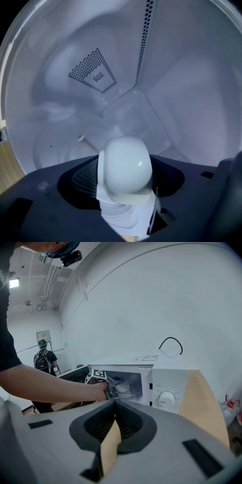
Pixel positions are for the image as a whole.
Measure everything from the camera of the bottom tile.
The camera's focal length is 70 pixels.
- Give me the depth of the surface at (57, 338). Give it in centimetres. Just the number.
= 174.2
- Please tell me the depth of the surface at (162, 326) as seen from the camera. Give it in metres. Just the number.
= 0.546
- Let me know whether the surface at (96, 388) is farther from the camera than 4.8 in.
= yes
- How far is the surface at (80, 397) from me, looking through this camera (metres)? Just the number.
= 0.201
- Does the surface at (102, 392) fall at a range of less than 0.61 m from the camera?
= yes
